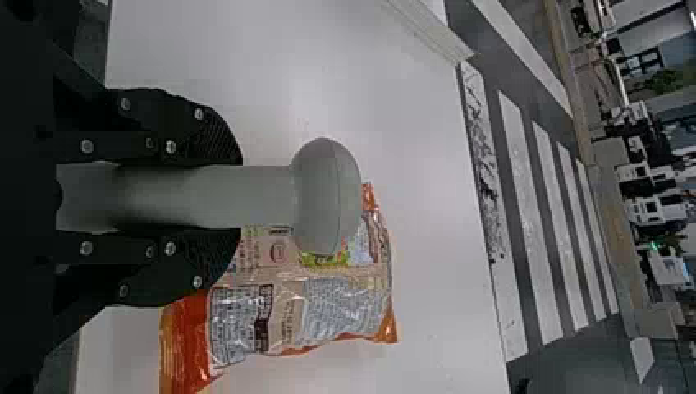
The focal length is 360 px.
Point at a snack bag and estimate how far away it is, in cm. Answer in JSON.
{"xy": [293, 299], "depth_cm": 25.5}
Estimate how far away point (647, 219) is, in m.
7.350
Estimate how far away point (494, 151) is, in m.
2.918
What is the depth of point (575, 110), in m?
5.936
